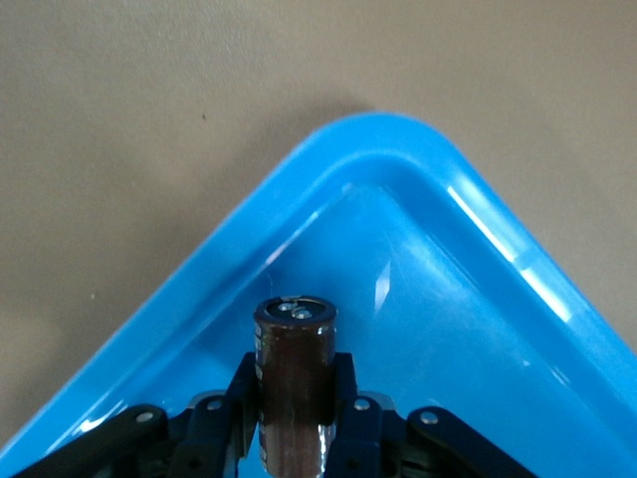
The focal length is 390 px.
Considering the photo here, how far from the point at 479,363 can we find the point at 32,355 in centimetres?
19.7

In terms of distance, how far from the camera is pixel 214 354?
16.5cm

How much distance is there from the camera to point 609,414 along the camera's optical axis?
167mm

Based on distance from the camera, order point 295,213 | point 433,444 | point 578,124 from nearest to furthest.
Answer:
point 433,444
point 295,213
point 578,124

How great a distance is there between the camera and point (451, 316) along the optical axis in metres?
0.17

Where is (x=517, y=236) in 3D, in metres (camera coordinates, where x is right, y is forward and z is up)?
(0.066, 0.130, 0.002)

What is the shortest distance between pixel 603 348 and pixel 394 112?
0.384 ft

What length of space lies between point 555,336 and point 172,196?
16.1 cm

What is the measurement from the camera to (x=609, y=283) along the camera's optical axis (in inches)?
6.58

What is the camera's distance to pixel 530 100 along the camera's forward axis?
0.15 m

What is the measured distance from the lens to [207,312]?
0.16 m

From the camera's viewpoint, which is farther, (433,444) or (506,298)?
(506,298)

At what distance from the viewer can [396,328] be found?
0.17 metres

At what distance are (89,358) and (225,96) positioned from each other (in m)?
0.13

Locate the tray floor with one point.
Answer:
(478,329)

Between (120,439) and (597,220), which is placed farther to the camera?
(597,220)

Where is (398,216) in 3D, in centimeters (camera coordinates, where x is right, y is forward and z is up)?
(3.1, 15.5, 1.1)

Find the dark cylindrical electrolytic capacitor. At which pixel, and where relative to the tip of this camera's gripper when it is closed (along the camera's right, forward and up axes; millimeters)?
(297, 358), offset (2, -35, 24)

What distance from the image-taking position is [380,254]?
0.520 ft
